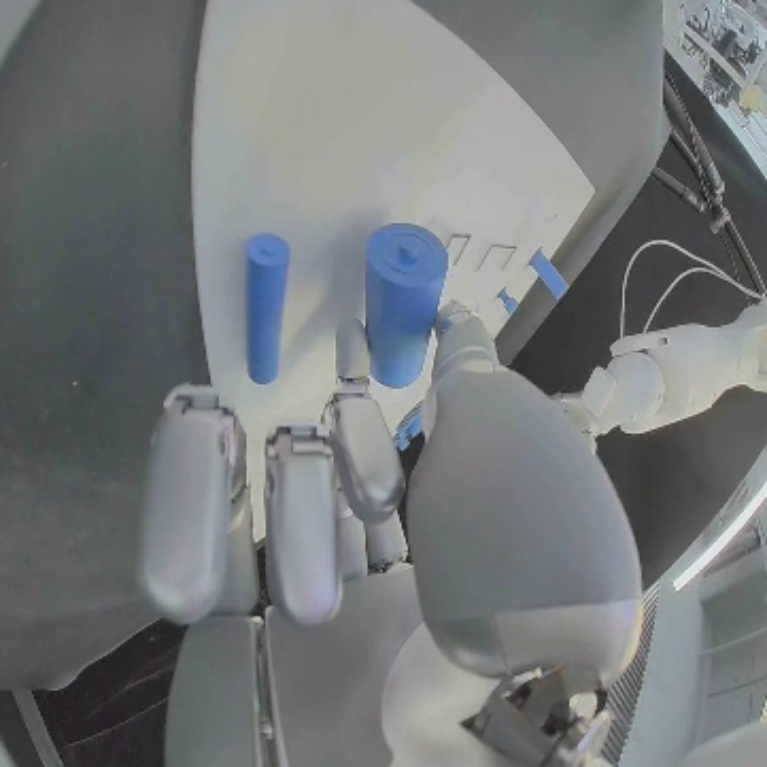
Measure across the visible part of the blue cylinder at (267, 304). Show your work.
Physical span ~ 4.8 cm
Edges: (267, 234), (267, 383)
Span in pixels = 383 - 234 = 149 px
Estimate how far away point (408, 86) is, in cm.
7.5
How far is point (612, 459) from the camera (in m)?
0.864
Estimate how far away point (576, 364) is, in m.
0.719
